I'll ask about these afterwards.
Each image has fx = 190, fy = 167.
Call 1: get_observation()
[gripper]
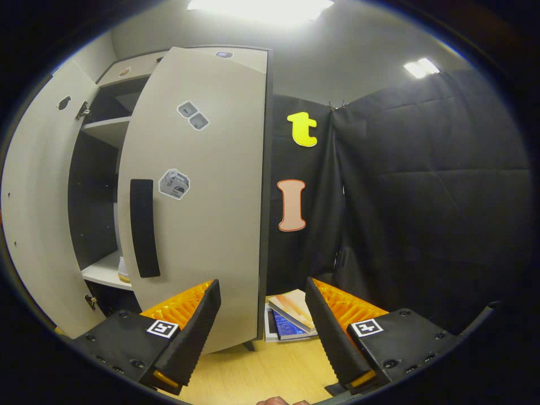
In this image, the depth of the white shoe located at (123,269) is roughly 30 centimetres.
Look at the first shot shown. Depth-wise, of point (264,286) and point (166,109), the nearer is point (166,109).
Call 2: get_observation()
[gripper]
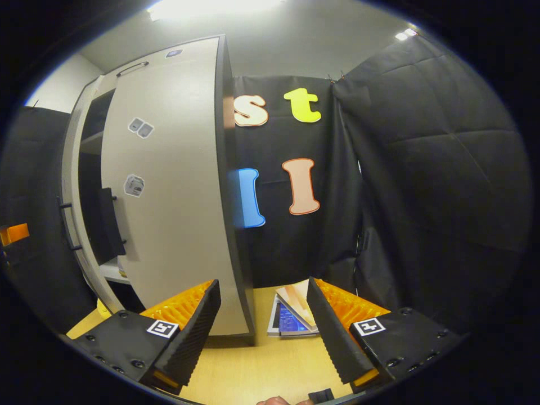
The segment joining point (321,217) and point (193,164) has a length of 75 centimetres.
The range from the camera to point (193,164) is 28 centimetres.
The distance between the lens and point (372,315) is 7 centimetres.
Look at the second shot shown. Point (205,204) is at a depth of 29 centimetres.
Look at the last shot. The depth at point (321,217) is 90 centimetres.
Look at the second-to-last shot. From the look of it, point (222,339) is 30 centimetres from the camera.
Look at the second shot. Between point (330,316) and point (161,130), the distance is 36 centimetres.
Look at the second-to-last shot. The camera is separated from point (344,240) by 100 centimetres.
